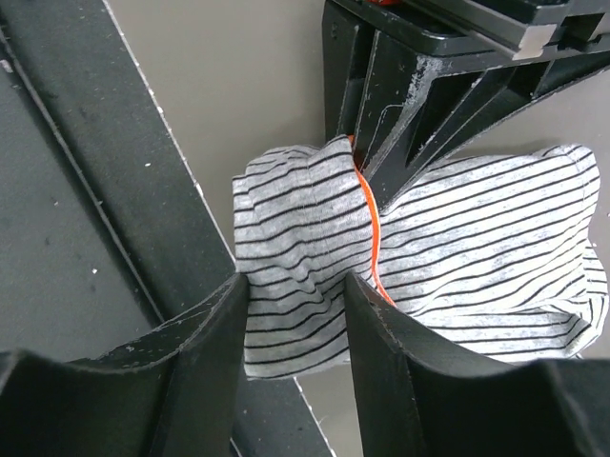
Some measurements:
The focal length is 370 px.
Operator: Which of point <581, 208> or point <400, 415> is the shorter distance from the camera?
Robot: Looks like point <400, 415>.
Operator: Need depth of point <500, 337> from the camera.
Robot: Estimated at 0.180 m.
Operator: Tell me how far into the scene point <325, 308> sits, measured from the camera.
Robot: It's roughly 0.148 m from the lens.
